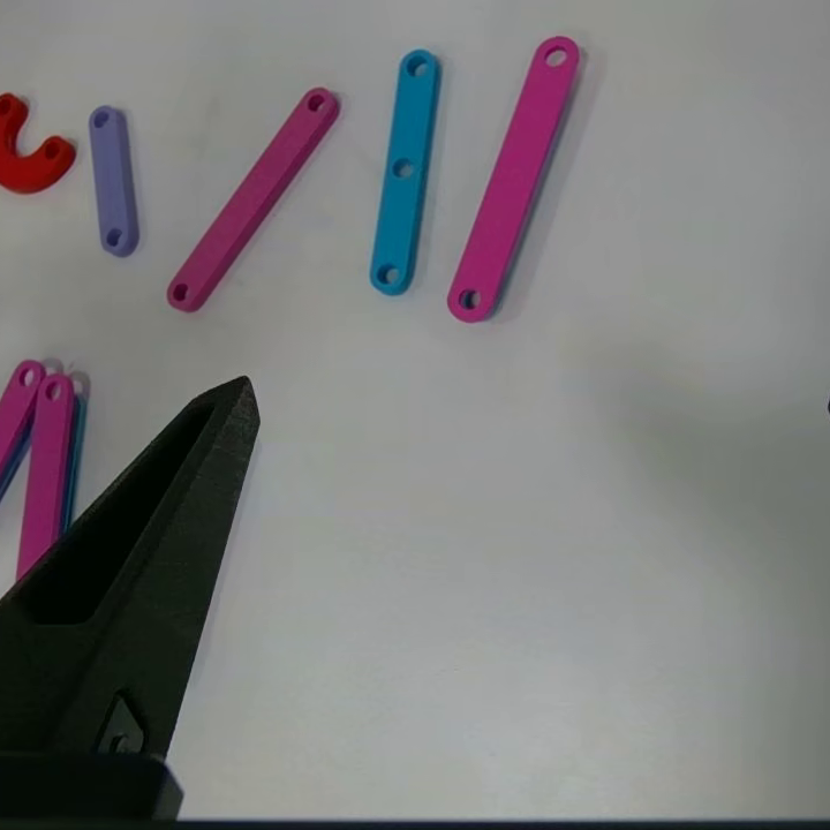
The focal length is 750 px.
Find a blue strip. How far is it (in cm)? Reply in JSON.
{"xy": [417, 90], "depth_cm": 34.5}
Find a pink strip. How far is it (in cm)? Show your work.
Location: (294, 142)
Opposite edges: (175, 308), (330, 92)
Size in pixels = √((330 − 175)² + (308 − 92)²) = 266 px
True size ≈ 12.8 cm
Distance from the camera = focal length × true size ÷ size in pixels = 750 × 12.8 ÷ 266 = 36.1 cm
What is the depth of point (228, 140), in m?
0.382
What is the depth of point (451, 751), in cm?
29.4
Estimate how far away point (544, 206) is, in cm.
32.5
